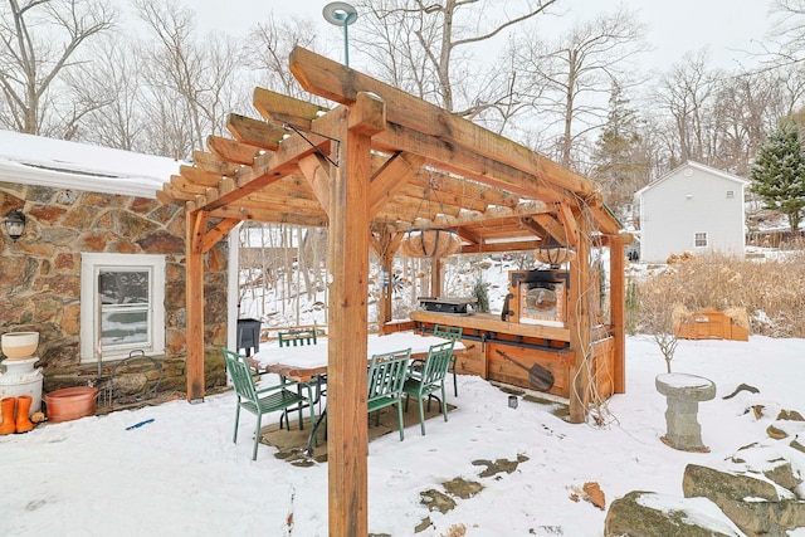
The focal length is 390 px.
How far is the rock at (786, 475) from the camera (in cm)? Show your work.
Edges: (770, 462), (803, 481)
True span ≈ 23.4 cm
Apparent span = sqrt((803 - 770)^2 + (481 - 462)^2) = 38 px
Distance from the camera = focal length * true span / apparent span = 390 * 23.4 / 38 = 240.2 cm
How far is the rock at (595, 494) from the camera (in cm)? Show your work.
Edges: (586, 482), (602, 510)
True span ≈ 21.2 cm
Apparent span = sqrt((602 - 586)^2 + (510 - 482)^2) = 32 px
Distance from the camera = focal length * true span / apparent span = 390 * 21.2 / 32 = 258.4 cm
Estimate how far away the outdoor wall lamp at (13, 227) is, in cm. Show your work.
Edges: (20, 209), (11, 240)
True span ≈ 30.8 cm
Apparent span = sqrt((20 - 11)^2 + (240 - 209)^2) = 32 px
Distance from the camera = focal length * true span / apparent span = 390 * 30.8 / 32 = 375.4 cm
